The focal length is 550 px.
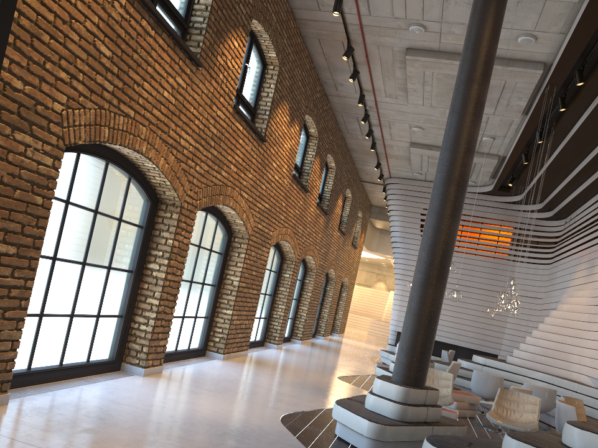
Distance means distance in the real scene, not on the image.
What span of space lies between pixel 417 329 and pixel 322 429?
156 cm

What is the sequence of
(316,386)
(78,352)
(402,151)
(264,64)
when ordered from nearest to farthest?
1. (78,352)
2. (316,386)
3. (264,64)
4. (402,151)

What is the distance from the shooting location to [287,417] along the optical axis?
245 inches

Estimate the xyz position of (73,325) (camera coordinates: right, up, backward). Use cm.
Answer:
(-242, -109, -578)

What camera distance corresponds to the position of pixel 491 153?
14.7 meters

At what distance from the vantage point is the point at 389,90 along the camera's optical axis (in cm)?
1220

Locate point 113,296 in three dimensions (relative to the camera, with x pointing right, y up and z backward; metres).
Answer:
(-2.21, -0.86, -6.45)

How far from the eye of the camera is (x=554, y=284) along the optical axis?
50.5 ft

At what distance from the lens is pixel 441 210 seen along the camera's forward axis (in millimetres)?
6109

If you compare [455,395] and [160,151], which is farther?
[455,395]

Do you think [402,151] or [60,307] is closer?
[60,307]

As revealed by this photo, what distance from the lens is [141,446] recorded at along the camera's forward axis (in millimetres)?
4124

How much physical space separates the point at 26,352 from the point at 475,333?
15.2 meters

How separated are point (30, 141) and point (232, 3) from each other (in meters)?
4.03

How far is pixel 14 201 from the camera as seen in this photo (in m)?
4.22

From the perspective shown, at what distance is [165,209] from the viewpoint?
7.00 meters

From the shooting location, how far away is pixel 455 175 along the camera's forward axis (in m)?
6.14

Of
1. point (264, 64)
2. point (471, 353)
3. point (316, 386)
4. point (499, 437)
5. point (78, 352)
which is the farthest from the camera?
point (471, 353)

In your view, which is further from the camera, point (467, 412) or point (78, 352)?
point (467, 412)

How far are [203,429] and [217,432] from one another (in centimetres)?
14

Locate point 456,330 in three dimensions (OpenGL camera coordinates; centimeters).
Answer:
(520, -351, -1792)

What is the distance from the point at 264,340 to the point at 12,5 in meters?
11.3

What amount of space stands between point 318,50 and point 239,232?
4034 millimetres
